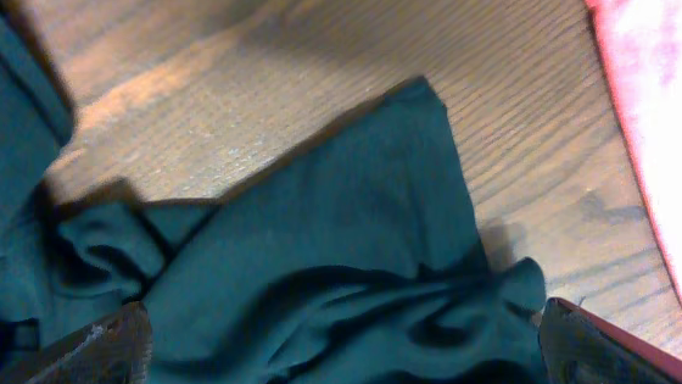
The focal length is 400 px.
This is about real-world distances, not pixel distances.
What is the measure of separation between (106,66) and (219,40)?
0.07m

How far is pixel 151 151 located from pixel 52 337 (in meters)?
0.11

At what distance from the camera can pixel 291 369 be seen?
0.23m

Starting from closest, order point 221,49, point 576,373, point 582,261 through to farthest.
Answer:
point 576,373 → point 221,49 → point 582,261

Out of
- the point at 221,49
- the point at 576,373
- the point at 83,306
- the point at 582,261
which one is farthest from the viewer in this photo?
the point at 582,261

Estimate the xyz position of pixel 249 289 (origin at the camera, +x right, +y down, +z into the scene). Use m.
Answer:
(-0.052, 0.055, 0.226)

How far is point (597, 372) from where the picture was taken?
0.07 meters

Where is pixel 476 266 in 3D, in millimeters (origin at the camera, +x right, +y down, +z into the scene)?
(82, 45, 238)

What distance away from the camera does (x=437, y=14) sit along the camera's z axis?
22.4 centimetres

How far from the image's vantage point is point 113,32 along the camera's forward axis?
0.712ft

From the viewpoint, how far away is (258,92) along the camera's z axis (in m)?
0.23

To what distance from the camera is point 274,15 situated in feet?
0.72

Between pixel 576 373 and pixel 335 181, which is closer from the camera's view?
pixel 576 373

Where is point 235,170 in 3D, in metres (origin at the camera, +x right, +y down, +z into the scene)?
(-0.061, -0.013, 0.231)

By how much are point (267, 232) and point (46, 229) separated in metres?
0.12

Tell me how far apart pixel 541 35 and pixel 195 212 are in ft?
0.74

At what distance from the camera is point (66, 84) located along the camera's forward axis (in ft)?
0.72

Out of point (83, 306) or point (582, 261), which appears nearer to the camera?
point (83, 306)

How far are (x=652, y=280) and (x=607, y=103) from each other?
0.12 m

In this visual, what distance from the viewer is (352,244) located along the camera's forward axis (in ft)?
0.76

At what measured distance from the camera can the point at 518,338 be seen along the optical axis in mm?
221

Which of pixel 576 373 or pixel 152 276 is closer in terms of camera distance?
pixel 576 373
